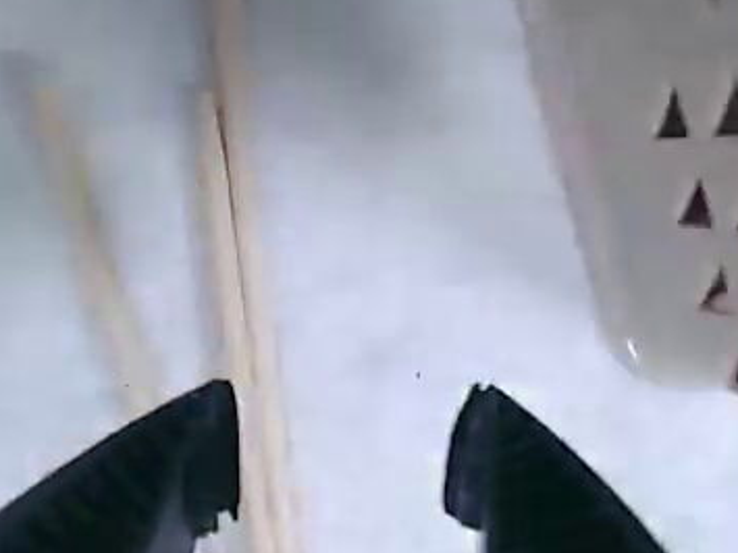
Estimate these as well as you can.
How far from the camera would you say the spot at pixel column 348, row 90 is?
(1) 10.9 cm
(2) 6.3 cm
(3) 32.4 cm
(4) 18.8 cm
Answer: 4
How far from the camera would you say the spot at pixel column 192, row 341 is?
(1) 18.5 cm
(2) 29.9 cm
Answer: 1
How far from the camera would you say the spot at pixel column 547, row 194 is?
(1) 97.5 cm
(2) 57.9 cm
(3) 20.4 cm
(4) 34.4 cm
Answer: 3
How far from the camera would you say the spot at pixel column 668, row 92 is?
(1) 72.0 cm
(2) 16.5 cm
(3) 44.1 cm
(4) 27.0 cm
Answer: 2
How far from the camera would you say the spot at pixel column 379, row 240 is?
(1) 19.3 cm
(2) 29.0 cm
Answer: 1
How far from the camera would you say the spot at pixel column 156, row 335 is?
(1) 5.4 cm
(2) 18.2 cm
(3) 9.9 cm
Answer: 2
